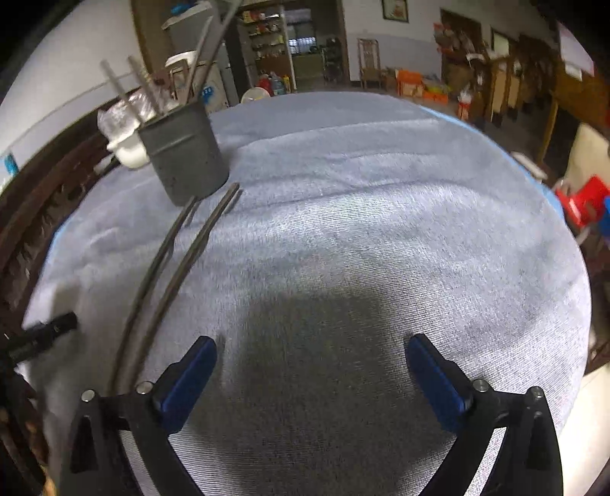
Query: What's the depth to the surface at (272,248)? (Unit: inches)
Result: ~6.6 in
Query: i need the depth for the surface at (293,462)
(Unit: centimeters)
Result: ~8.4 cm
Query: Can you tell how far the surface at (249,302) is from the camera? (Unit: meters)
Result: ~0.142 m
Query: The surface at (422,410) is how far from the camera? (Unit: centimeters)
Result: ~9.3 cm
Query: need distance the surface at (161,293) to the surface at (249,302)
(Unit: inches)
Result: ~3.0 in
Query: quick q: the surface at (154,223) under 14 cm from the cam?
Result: no
